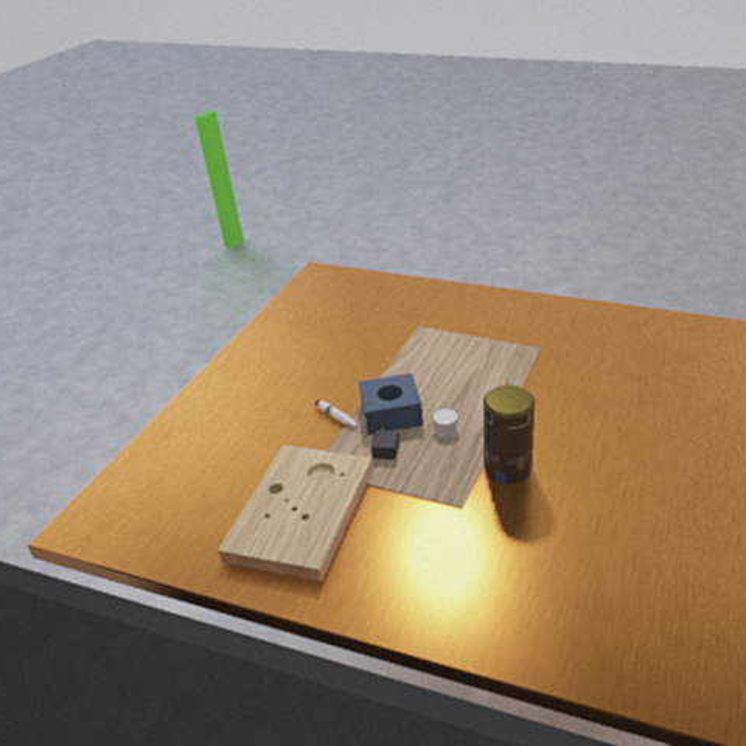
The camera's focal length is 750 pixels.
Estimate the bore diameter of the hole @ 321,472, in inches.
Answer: 1.4 inches.
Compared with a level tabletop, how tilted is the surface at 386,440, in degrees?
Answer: 3°.
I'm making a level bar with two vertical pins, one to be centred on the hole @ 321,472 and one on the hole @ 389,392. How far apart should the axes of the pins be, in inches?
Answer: 6.4 inches.
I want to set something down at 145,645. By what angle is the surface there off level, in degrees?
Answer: 90°.
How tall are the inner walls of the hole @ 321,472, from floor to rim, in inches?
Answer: 0.3 inches.
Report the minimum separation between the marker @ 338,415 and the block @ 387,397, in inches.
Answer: 0.4 inches.
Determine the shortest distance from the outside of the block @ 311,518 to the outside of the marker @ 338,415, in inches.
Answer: 2.9 inches.
